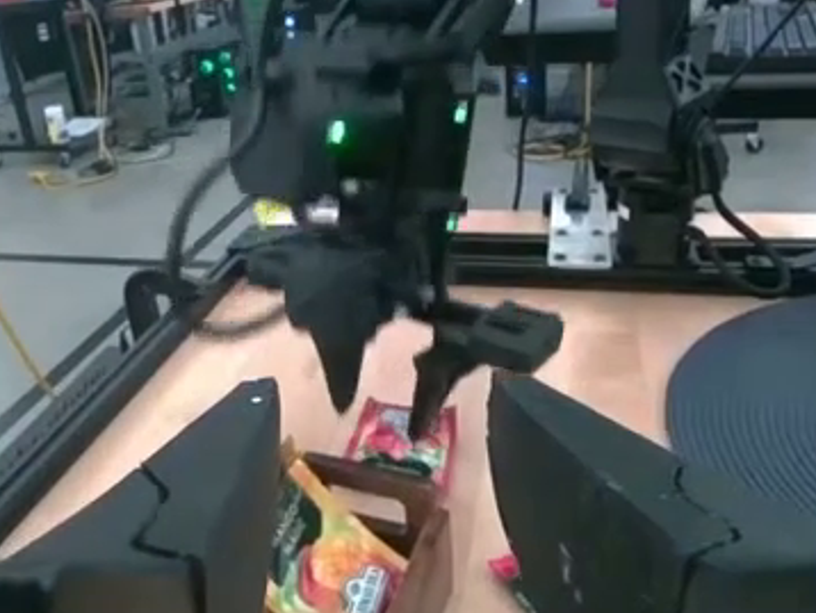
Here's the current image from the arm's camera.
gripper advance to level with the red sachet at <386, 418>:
30.9 centimeters
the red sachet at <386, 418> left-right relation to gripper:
Right
